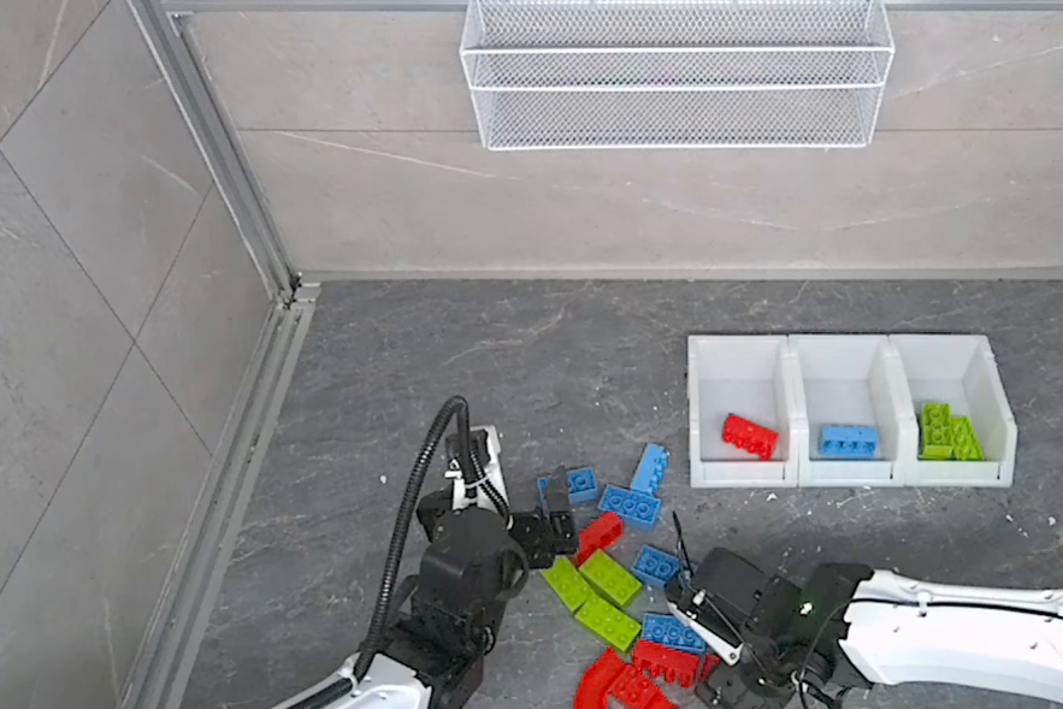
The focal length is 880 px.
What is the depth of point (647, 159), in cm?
112.2
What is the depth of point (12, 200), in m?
0.762
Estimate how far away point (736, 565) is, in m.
0.693
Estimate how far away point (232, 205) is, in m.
1.123
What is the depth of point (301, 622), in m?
0.917
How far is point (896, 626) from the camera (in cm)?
57.5
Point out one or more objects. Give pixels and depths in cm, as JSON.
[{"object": "blue lego brick", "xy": [836, 439], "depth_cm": 103.6}, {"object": "green brick", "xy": [620, 630], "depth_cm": 89.4}, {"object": "white wire mesh basket", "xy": [831, 78], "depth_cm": 90.1}, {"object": "blue brick studs down", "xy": [639, 510], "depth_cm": 97.6}, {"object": "green brick", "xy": [562, 577], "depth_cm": 93.6}, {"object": "green brick", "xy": [610, 579], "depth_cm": 92.9}]
